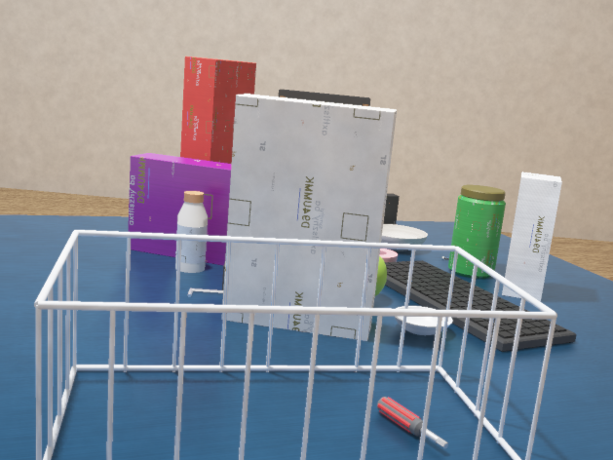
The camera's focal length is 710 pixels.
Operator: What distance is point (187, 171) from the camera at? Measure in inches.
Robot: 45.2in
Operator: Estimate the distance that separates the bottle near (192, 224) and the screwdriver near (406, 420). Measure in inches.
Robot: 21.2in
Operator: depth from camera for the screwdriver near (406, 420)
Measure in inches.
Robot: 26.3in
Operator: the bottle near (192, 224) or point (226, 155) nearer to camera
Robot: the bottle near (192, 224)
